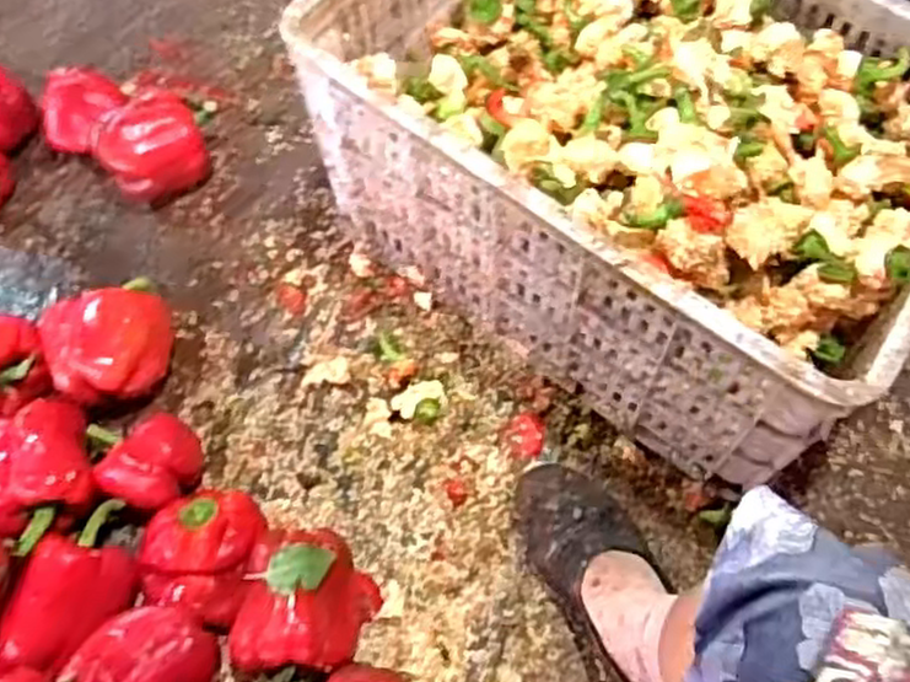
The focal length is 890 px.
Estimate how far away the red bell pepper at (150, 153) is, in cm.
93.2
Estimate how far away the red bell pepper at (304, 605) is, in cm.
72.4
